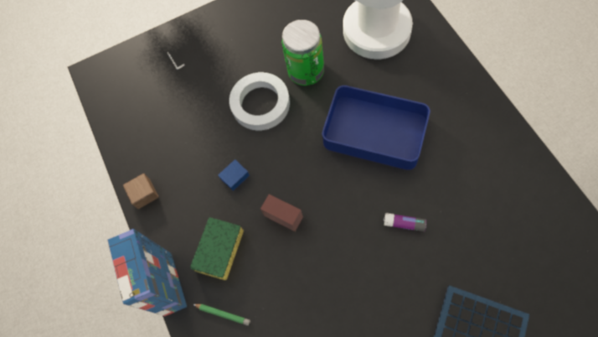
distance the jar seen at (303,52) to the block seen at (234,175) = 254 mm
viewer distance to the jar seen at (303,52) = 903 mm
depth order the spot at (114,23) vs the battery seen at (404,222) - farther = the spot at (114,23)
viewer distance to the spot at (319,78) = 1001 mm
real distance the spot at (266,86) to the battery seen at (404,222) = 380 mm
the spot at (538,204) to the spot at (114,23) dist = 1647 mm
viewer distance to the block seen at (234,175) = 932 mm
